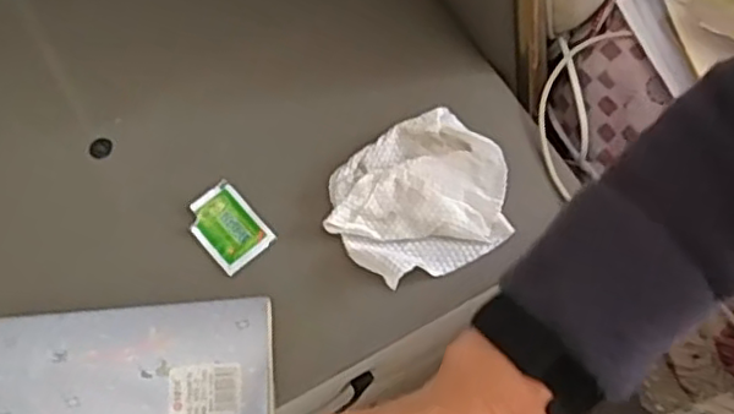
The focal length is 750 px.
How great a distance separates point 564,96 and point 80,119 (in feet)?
1.24

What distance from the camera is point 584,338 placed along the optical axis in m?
0.30

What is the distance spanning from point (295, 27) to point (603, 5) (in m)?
0.24

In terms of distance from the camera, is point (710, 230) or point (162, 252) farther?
point (162, 252)

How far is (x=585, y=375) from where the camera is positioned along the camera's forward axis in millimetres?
305

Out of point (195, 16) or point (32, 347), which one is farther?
point (195, 16)

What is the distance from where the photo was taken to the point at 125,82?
1.816ft

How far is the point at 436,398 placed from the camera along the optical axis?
326 millimetres

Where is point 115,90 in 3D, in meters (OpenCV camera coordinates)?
(-0.185, -0.086, 0.551)

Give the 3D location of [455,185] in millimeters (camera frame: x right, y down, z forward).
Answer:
(59, -14, 499)

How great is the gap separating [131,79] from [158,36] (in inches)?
1.58

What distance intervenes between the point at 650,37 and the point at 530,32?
91 mm

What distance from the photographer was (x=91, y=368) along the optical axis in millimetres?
441

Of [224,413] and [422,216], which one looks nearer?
[224,413]

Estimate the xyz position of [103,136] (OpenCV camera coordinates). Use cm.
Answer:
(-18.9, -5.0, 53.6)

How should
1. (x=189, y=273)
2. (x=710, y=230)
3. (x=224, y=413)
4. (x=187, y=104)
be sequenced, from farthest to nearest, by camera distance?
(x=187, y=104)
(x=189, y=273)
(x=224, y=413)
(x=710, y=230)

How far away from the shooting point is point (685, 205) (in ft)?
0.98

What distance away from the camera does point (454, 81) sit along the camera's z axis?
1.787 ft

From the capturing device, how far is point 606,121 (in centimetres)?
58.7

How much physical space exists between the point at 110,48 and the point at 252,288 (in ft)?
0.73

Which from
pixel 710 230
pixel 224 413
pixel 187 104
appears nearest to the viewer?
pixel 710 230

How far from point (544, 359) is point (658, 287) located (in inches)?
2.14

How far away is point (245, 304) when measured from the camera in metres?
0.46
